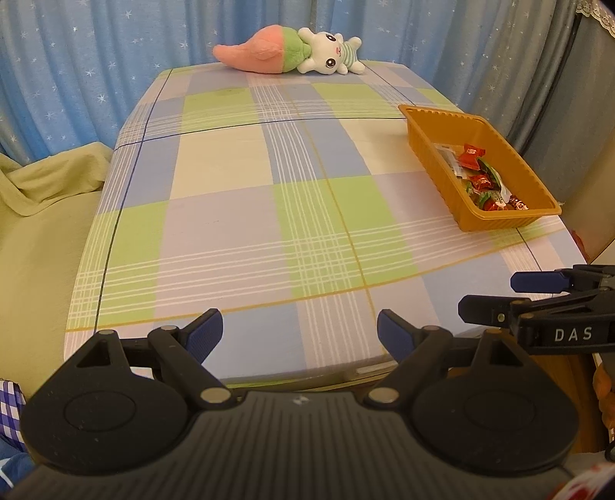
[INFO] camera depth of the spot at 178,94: 22.4 in.
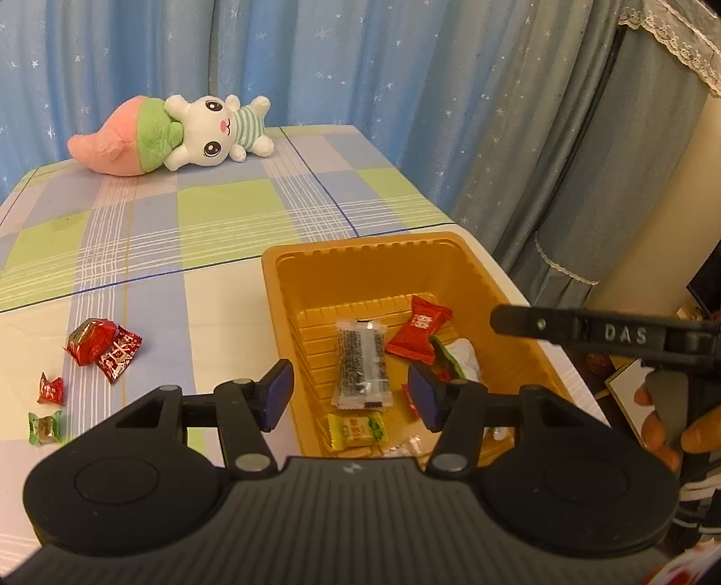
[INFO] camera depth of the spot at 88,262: 12.9 in.
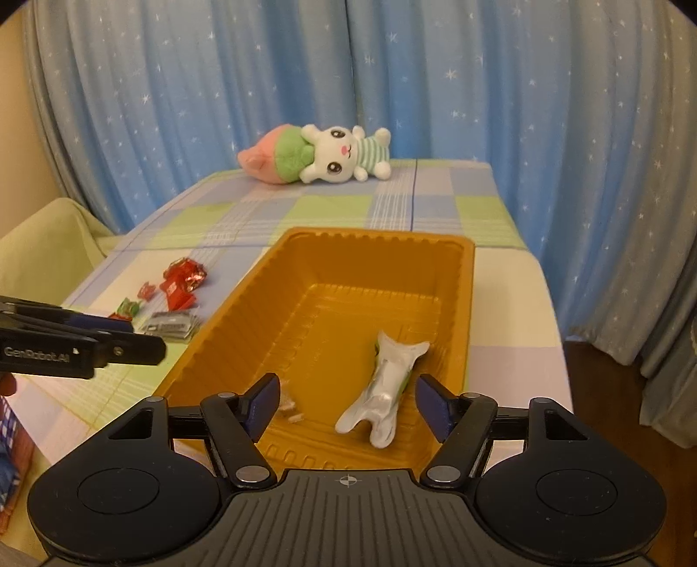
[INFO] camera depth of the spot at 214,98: 30.9 in.
